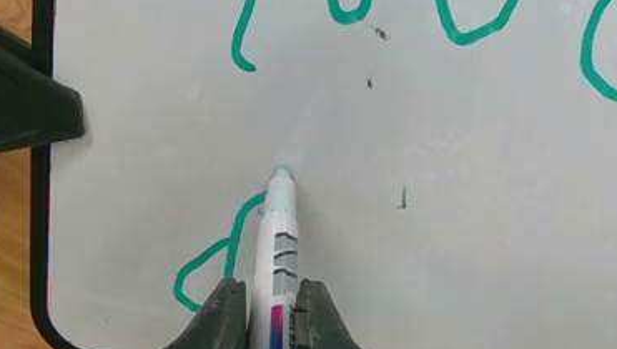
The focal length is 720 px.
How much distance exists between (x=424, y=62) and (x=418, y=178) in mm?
34

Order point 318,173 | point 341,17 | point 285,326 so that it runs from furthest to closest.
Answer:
1. point 318,173
2. point 341,17
3. point 285,326

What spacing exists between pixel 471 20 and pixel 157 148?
9.4cm

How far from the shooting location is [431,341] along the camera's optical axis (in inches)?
8.99

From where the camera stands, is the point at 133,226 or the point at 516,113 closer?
the point at 516,113

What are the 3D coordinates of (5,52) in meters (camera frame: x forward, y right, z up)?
(0.190, -0.080, 0.032)

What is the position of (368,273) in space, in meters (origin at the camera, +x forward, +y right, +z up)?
(0.221, 0.019, -0.031)

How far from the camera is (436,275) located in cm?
21.9

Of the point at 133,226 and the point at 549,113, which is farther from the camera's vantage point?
the point at 133,226

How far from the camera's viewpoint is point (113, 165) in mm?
210

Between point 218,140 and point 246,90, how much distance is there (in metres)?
0.017

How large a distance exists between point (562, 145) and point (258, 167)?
0.086 meters

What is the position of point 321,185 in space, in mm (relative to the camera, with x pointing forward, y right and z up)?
(210, 4, -3)

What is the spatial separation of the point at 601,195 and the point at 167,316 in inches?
5.49

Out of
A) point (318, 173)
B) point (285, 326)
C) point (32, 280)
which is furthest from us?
point (32, 280)

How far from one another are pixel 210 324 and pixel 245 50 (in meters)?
0.097

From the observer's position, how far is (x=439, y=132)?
0.655 ft

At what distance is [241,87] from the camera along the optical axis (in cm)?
19.8

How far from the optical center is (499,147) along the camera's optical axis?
0.200 meters

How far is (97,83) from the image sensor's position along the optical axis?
7.85 inches

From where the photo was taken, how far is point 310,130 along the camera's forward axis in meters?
0.202

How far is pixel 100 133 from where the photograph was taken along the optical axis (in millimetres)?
206

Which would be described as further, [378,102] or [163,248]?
[163,248]
